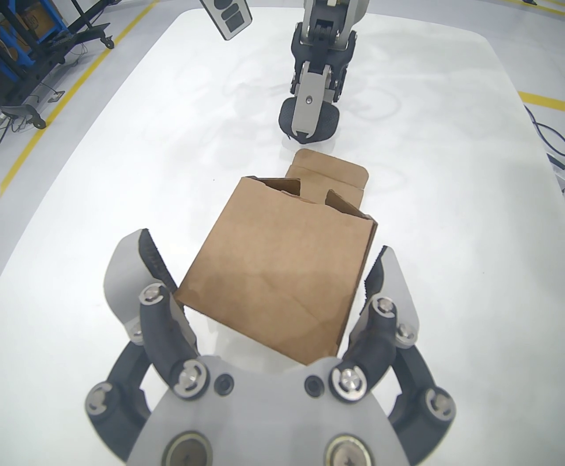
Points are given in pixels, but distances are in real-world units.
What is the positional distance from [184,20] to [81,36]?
7.224ft

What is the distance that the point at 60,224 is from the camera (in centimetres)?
21.9

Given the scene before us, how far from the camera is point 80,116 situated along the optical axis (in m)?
1.318

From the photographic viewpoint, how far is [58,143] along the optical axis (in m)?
1.238

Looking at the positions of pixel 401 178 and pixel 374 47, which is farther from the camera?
pixel 374 47

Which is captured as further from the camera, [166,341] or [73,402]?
[73,402]

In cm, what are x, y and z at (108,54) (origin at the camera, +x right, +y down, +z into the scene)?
(-136.4, -153.7, 162.9)

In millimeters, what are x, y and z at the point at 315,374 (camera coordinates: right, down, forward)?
(13, 40, 61)

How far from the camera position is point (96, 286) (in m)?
0.188

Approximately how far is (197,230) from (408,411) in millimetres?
191

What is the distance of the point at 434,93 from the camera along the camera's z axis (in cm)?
26.4

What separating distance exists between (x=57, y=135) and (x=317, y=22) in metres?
1.891

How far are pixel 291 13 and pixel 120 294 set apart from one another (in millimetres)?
530

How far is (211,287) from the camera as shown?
99mm

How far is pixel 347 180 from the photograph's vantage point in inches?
8.17

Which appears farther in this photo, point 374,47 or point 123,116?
point 374,47

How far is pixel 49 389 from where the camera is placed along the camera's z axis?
0.153m
